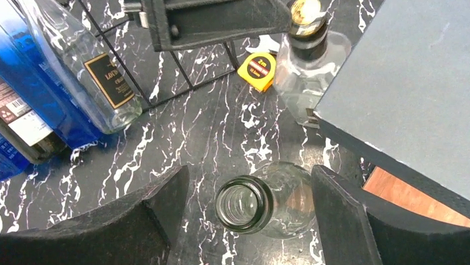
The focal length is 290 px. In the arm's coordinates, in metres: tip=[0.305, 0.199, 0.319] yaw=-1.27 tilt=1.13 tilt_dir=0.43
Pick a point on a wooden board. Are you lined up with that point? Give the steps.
Wooden board: pixel (384, 185)
Going straight down, the gripper lands at: (301, 193)
Offset right in the picture ≈ 0.116 m
Offset up in the picture ≈ 0.008 m
Picture right, in the arm's axes = (cos(yaw), sin(yaw)) = (cos(-1.27), sin(-1.27)) = (0.296, -0.955)
Picture up, in the arm's axes = (-sin(yaw), cos(yaw)) = (0.955, 0.296)
Move = offset right · picture right + offset up · picture up = 0.116 · (0.296, -0.955) + 0.008 · (0.955, 0.296) = (0.042, -0.108) m
New position = tip + move = (0.305, 0.199) + (0.042, -0.108) = (0.347, 0.091) m
Distance to move = √(0.042² + (-0.108)²) = 0.116 m
Lined up (within 0.02 m)? 0.116 ≥ 0.02, so no
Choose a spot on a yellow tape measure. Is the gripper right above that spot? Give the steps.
Yellow tape measure: pixel (257, 69)
Going straight down, the gripper lands at: (301, 193)
Offset right in the picture ≈ -0.059 m
Offset up in the picture ≈ 0.195 m
Picture right, in the arm's axes = (cos(yaw), sin(yaw)) = (cos(-1.27), sin(-1.27)) = (0.296, -0.955)
Picture up, in the arm's axes = (-sin(yaw), cos(yaw)) = (0.955, 0.296)
Move = offset right · picture right + offset up · picture up = -0.059 · (0.296, -0.955) + 0.195 · (0.955, 0.296) = (0.169, 0.114) m
New position = tip + move = (0.305, 0.199) + (0.169, 0.114) = (0.474, 0.313) m
Distance to move = √(0.169² + 0.114²) = 0.204 m
Lined up (within 0.02 m)? 0.204 ≥ 0.02, so no
